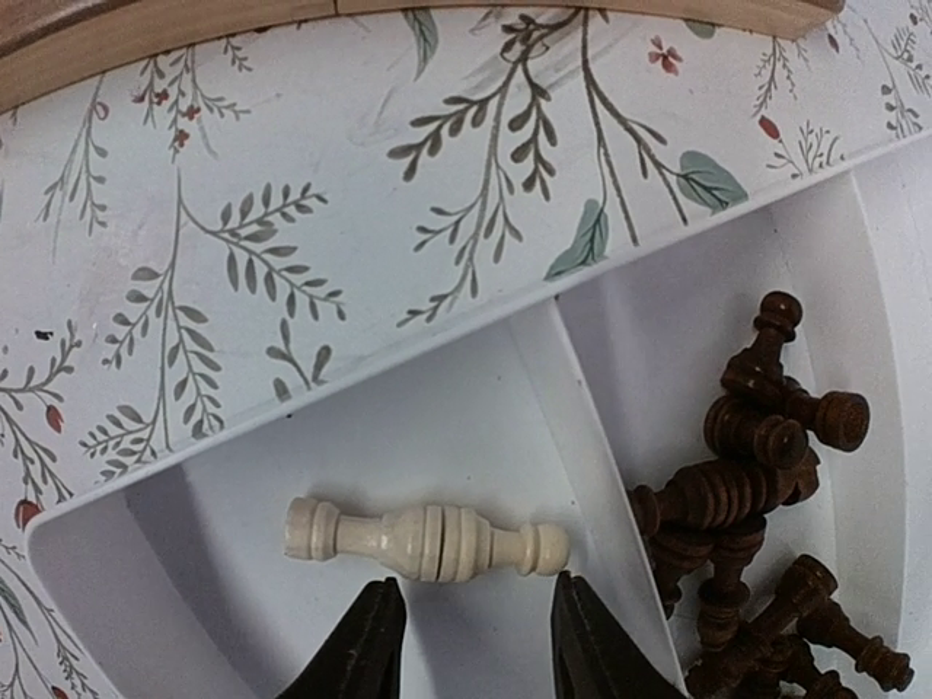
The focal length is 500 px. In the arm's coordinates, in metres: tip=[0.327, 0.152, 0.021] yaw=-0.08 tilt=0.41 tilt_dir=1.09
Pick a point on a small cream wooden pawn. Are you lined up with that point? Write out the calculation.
Small cream wooden pawn: pixel (428, 542)
Spot straight below the gripper: (471, 589)
Offset right in the image ≈ -0.008 m
Offset up in the image ≈ 0.013 m
Image right, in the arm's axes = (cos(yaw), sin(yaw)) = (cos(-0.08), sin(-0.08)) = (0.997, -0.080)
Image up, in the arm's axes = (-sin(yaw), cos(yaw)) = (0.080, 0.997)
Move = offset right × image right + offset up × image up = -0.008 × (0.997, -0.080) + 0.013 × (0.080, 0.997) = (-0.007, 0.014) m
New position = tip + move = (0.327, 0.152) + (-0.007, 0.014) = (0.320, 0.166) m
Distance to move = √((-0.007)² + 0.014²) = 0.016 m
Lined up (within 0.02 m)? 0.016 < 0.02, so yes
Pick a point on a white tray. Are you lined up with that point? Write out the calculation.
White tray: pixel (163, 567)
Spot straight below the gripper: (471, 589)
Offset right in the image ≈ -0.072 m
Offset up in the image ≈ 0.001 m
Image right, in the arm's axes = (cos(yaw), sin(yaw)) = (cos(-0.08), sin(-0.08)) = (0.997, -0.080)
Image up, in the arm's axes = (-sin(yaw), cos(yaw)) = (0.080, 0.997)
Move = offset right × image right + offset up × image up = -0.072 × (0.997, -0.080) + 0.001 × (0.080, 0.997) = (-0.072, 0.007) m
New position = tip + move = (0.327, 0.152) + (-0.072, 0.007) = (0.255, 0.159) m
Distance to move = √((-0.072)² + 0.007²) = 0.072 m
Lined up (within 0.02 m)? 0.072 ≥ 0.02, so no
